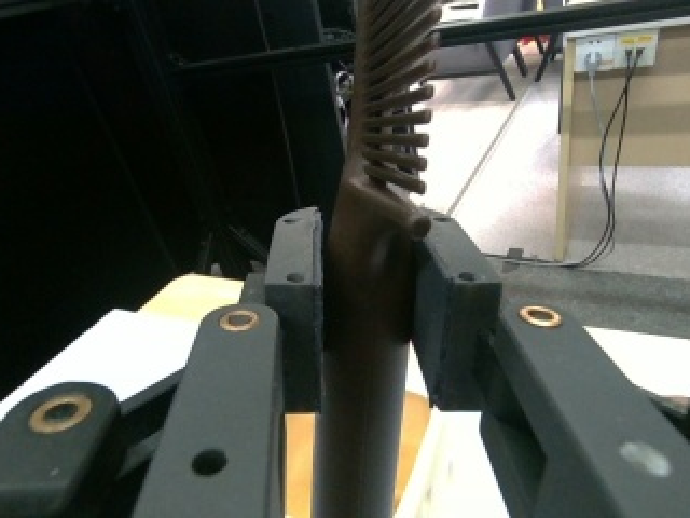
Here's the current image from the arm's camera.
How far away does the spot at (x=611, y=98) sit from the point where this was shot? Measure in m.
1.188 m.

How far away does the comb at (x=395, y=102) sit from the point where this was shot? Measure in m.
0.089 m.

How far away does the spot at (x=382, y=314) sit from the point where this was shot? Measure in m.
0.092 m.

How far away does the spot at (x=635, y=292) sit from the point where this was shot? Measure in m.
1.373 m.

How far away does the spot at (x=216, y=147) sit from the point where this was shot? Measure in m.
1.360 m.

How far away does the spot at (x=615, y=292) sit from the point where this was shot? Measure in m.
1.389 m.

